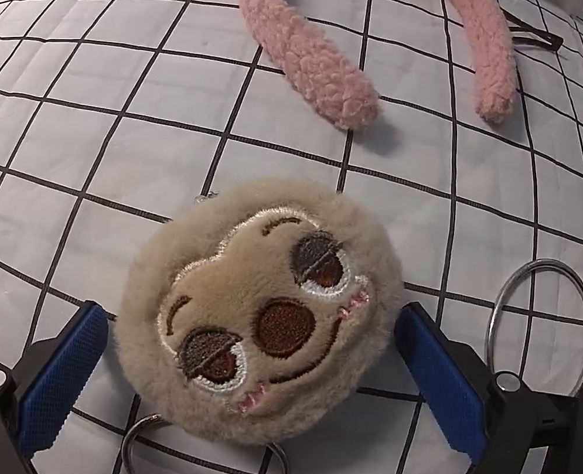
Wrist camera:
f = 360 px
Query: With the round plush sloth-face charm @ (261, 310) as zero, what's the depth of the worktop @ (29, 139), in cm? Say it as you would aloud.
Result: Five centimetres.
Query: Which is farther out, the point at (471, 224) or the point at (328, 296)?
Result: The point at (471, 224).
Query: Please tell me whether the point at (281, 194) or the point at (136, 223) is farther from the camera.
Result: The point at (136, 223).
